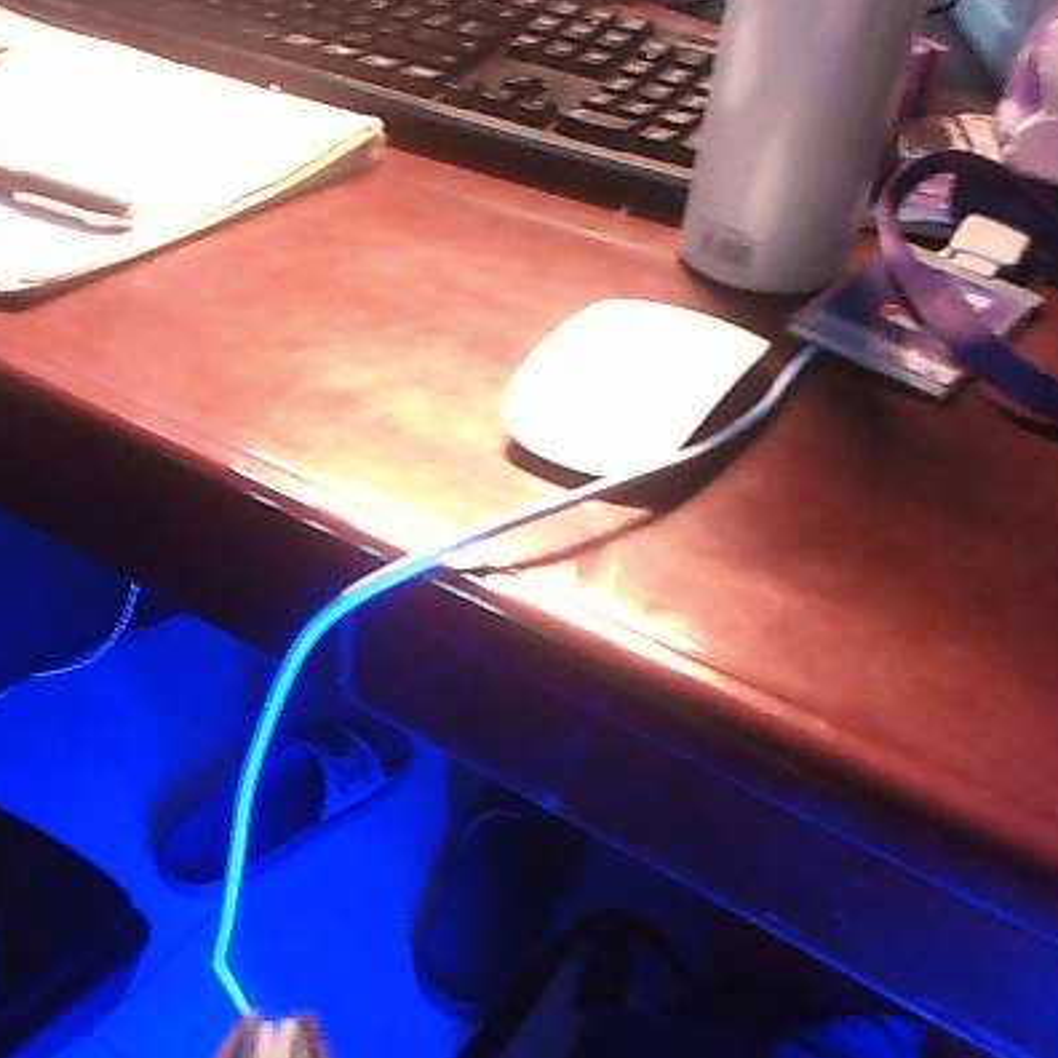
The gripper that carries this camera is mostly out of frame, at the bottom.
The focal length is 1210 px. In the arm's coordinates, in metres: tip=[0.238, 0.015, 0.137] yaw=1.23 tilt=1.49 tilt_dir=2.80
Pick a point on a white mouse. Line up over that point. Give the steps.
White mouse: pixel (626, 383)
Where the gripper would land: below the picture
Gap right in the picture: about 0.080 m
Gap up in the picture: about 0.288 m
Picture right, in the arm's axes = (cos(yaw), sin(yaw)) = (cos(1.23), sin(1.23)) = (0.334, 0.942)
Picture up, in the arm's axes = (-sin(yaw), cos(yaw)) = (-0.942, 0.334)
Move = gap right * picture right + gap up * picture up = 0.080 * (0.334, 0.942) + 0.288 * (-0.942, 0.334) = (-0.245, 0.172) m
New position = tip + move = (0.238, 0.015) + (-0.245, 0.172) = (-0.007, 0.187) m
Distance to move = sqrt((-0.245)^2 + 0.172^2) = 0.299 m
Already lined up (within 0.02 m)? 0.299 >= 0.02, so no
